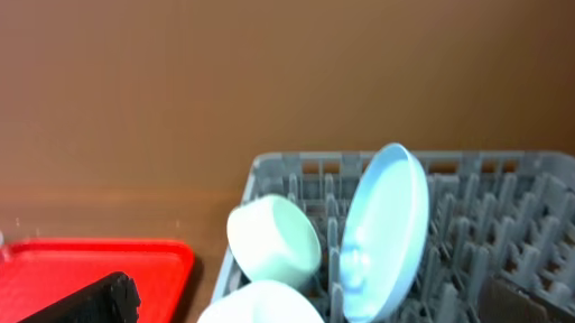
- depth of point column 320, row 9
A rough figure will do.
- 519 mm.
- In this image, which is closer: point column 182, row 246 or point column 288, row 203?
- Point column 288, row 203.
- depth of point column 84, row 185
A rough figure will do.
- 702 mm.
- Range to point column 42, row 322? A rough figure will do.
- 67 mm.
